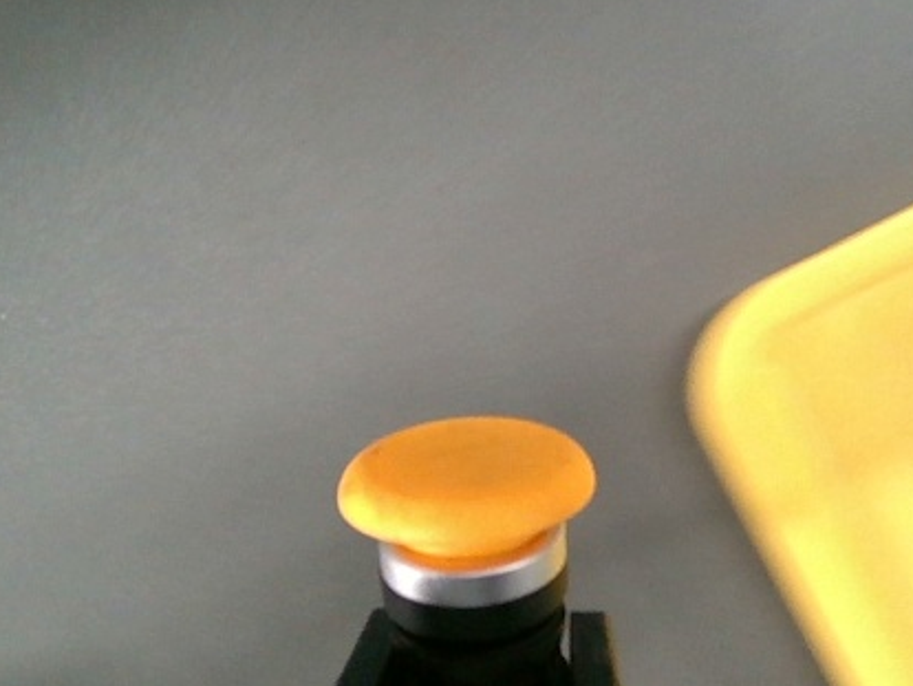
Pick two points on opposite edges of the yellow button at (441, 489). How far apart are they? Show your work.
Actual size ≈ 3.8 cm
Edge pixels: (338, 489), (594, 489)
Size in pixels = 594 - 338 = 256 px
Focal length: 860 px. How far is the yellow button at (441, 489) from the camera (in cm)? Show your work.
Depth = focal length · actual size / size in pixels = 860 · 3.8 / 256 = 12.8 cm
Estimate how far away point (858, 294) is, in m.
0.272
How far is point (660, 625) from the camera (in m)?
0.320
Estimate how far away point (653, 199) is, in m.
0.274
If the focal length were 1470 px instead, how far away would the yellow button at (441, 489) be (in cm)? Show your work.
Depth = focal length · actual size / size in pixels = 1470 · 3.8 / 256 = 21.8 cm
